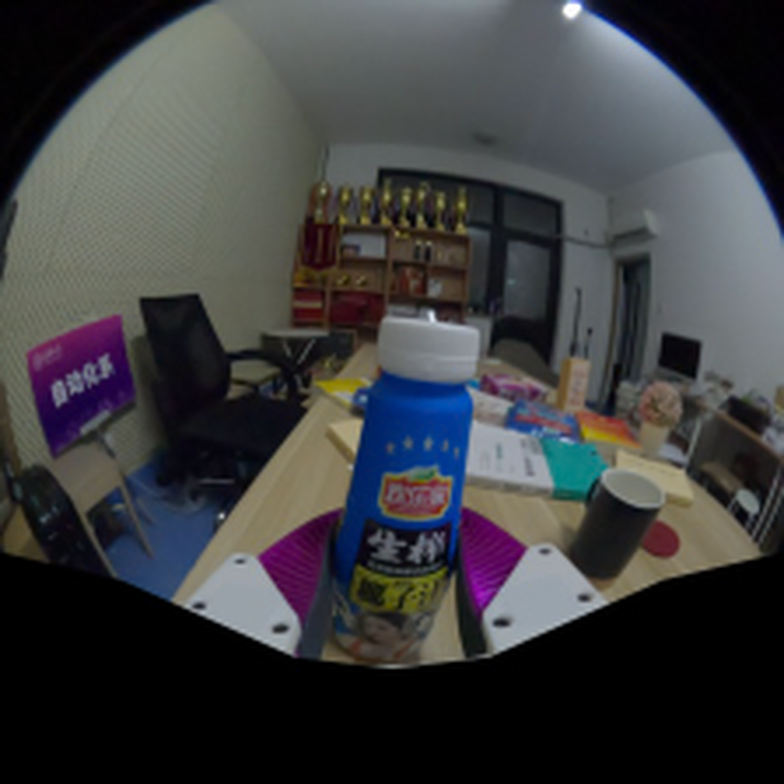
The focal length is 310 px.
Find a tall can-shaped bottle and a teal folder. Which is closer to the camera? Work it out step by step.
Tall can-shaped bottle: at (397, 544), depth ≈ 9.7 cm
Teal folder: at (575, 470), depth ≈ 41.3 cm
Comparison: 9.7 < 41.3
Closer: tall can-shaped bottle
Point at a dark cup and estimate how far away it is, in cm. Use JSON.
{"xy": [621, 509], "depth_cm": 18.7}
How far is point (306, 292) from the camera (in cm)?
309.2
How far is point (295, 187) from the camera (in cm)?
242.9
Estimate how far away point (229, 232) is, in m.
1.637
